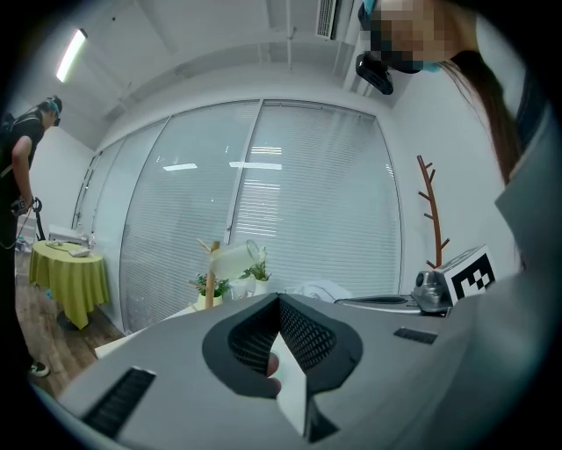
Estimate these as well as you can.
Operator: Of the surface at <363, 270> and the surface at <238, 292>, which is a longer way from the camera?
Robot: surface at <363, 270>
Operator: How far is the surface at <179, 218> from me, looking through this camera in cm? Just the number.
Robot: 74.8
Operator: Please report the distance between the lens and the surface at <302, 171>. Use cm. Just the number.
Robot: 78.7
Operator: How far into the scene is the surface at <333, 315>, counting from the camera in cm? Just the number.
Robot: 6.6
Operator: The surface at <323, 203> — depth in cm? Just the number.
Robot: 74.3
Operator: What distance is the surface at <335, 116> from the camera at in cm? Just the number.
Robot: 89.4
